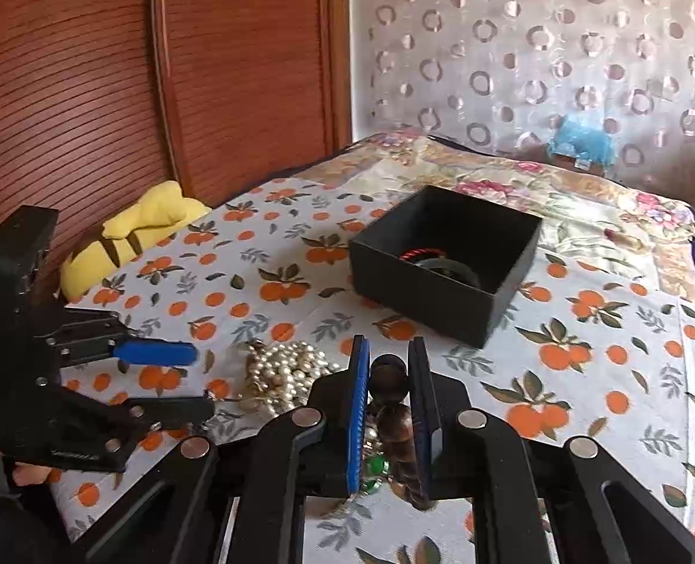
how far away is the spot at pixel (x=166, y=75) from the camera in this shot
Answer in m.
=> 0.744 metres
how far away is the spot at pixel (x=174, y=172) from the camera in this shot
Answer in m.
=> 0.903 metres
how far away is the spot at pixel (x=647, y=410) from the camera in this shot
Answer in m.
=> 0.184 metres
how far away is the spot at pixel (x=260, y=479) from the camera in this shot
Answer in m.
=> 0.063 metres
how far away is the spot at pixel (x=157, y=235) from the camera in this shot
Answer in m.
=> 0.673 metres
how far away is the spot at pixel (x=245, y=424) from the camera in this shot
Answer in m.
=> 0.228 metres
